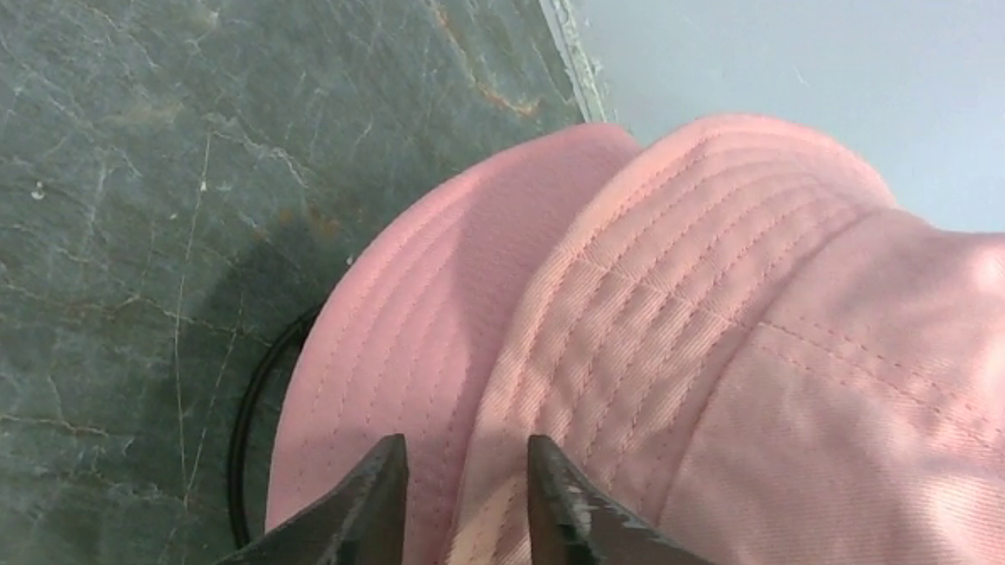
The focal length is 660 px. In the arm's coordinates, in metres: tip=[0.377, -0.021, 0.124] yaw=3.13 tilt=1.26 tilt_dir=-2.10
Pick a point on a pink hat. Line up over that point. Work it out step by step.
Pink hat: pixel (763, 356)
Going straight down, the gripper lands at: (465, 449)
Error right in the picture: about 0.012 m
Error up in the picture: about 0.018 m
Picture right, in the arm's axes = (cos(yaw), sin(yaw)) = (cos(3.13), sin(3.13)) = (-1.000, 0.012)
Picture up, in the arm's axes = (-sin(yaw), cos(yaw)) = (-0.012, -1.000)
Move = error right * picture right + error up * picture up = 0.012 * (-1.000, 0.012) + 0.018 * (-0.012, -1.000) = (-0.012, -0.018) m
Goal = tip + move = (0.377, -0.021) + (-0.012, -0.018) = (0.365, -0.039) m
Distance to move = sqrt((-0.012)^2 + (-0.018)^2) = 0.022 m
Lined up to begin with (within 0.02 m)? 0.022 >= 0.02, so no
